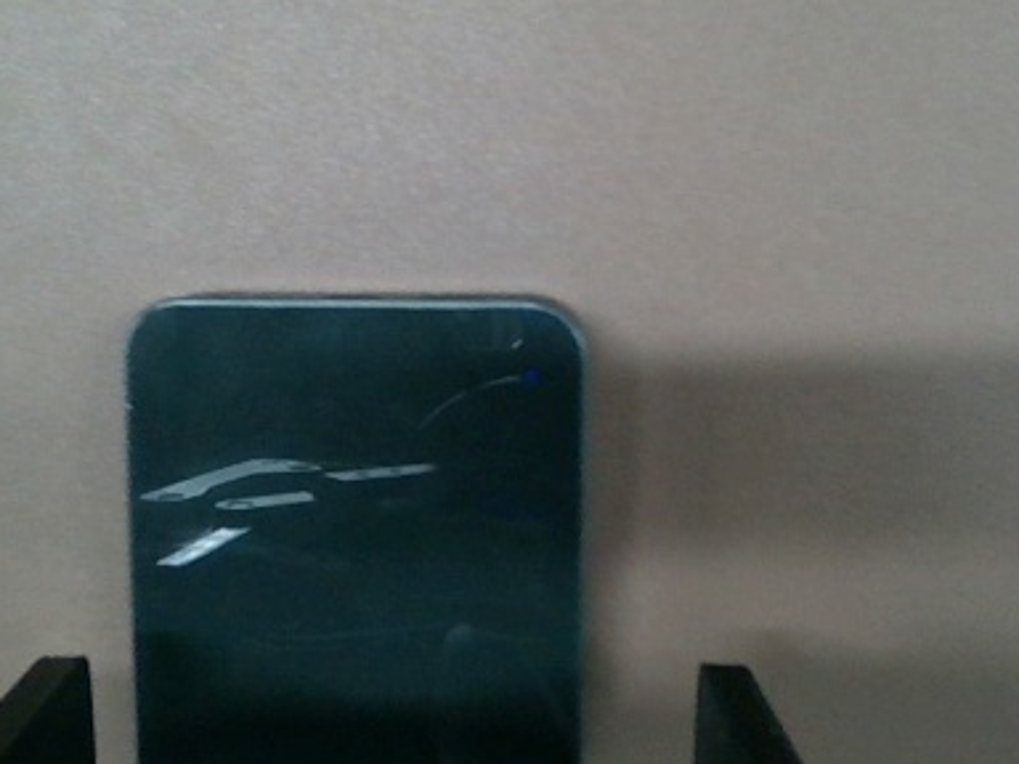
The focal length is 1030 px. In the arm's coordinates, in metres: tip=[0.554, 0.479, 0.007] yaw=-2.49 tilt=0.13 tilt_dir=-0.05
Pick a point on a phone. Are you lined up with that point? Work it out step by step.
Phone: at (354, 468)
Going straight down, the gripper lands at: (403, 688)
Gap right in the image ≈ -0.006 m
Gap up in the image ≈ 0.036 m
Image right, in the arm's axes = (cos(yaw), sin(yaw)) = (cos(-2.49), sin(-2.49)) = (-0.795, -0.606)
Image up, in the arm's axes = (-sin(yaw), cos(yaw)) = (0.606, -0.795)
Move = gap right × image right + gap up × image up = -0.006 × (-0.795, -0.606) + 0.036 × (0.606, -0.795) = (0.027, -0.025) m
Target = tip + move = (0.554, 0.479) + (0.027, -0.025) = (0.581, 0.454) m
Length of the move = √(0.027² + (-0.025)²) = 0.037 m
Lined up (within 0.02 m)? 0.037 ≥ 0.02, so no
